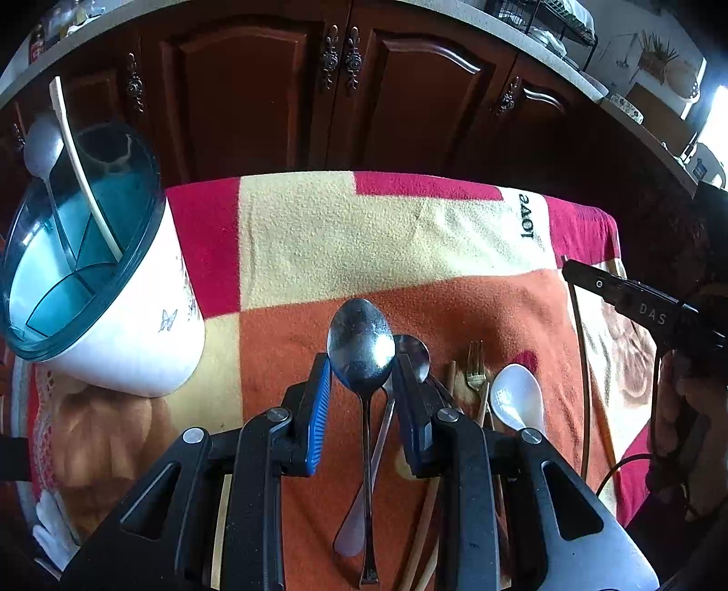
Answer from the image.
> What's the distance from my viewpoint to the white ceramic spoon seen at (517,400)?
Approx. 7.6 inches
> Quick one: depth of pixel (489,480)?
Approx. 2.0 inches
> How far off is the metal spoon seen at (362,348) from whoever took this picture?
Approx. 4.5 inches
